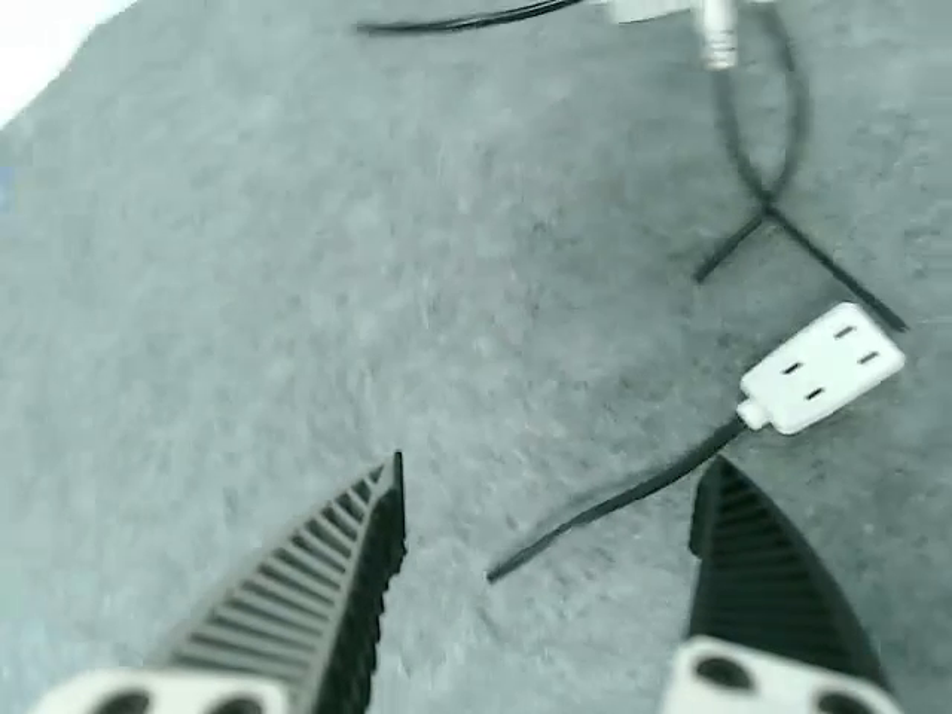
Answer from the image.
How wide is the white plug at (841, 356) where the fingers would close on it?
3.0 cm.

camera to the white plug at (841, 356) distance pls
24.4 cm.

